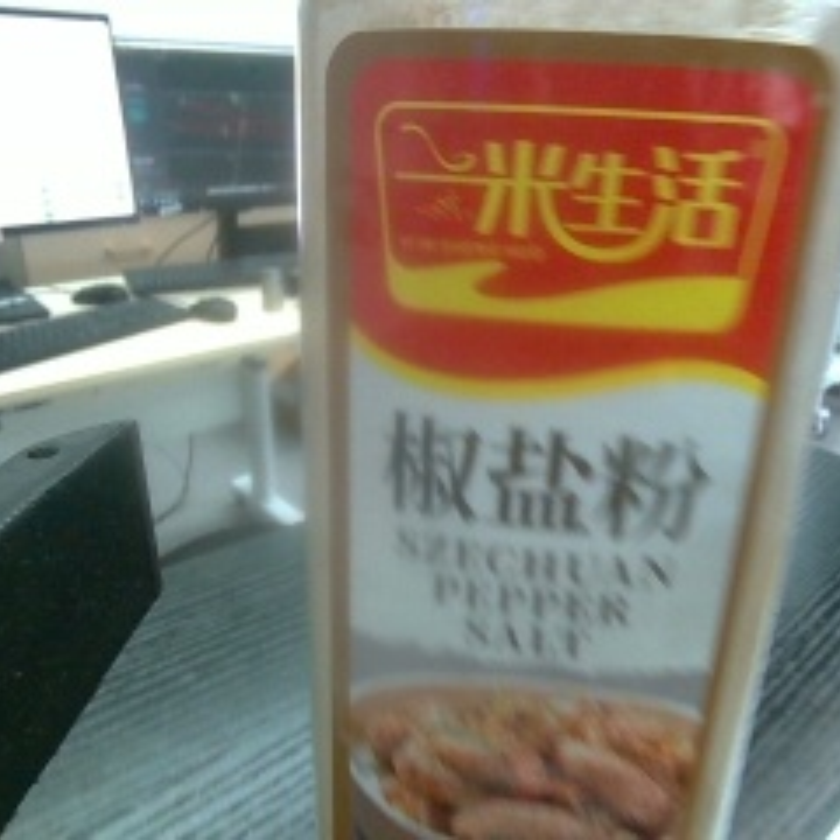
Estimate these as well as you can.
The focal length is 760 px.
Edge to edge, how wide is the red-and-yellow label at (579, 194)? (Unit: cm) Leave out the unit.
3.5
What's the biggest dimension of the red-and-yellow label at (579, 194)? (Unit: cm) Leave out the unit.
5.1
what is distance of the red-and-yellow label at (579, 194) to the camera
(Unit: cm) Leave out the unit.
8.5
